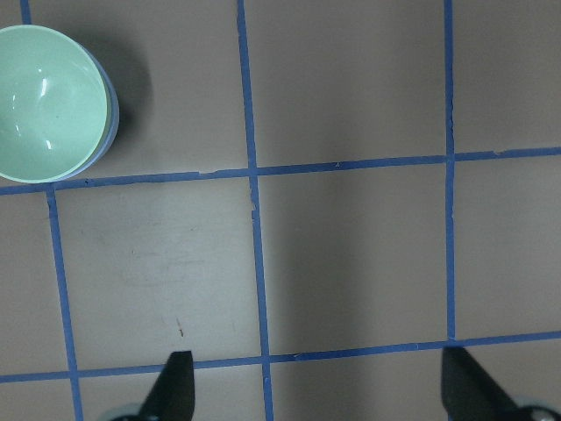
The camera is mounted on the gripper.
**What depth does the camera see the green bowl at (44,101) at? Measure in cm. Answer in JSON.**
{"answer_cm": 45.6}

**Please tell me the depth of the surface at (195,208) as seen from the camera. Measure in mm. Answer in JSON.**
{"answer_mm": 492}

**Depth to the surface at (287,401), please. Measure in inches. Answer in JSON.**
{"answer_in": 21.6}

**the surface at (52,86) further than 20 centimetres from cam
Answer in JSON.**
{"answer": true}

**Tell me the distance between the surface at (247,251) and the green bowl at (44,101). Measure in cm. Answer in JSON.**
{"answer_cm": 28.5}

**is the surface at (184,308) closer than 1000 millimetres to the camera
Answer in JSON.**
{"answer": true}

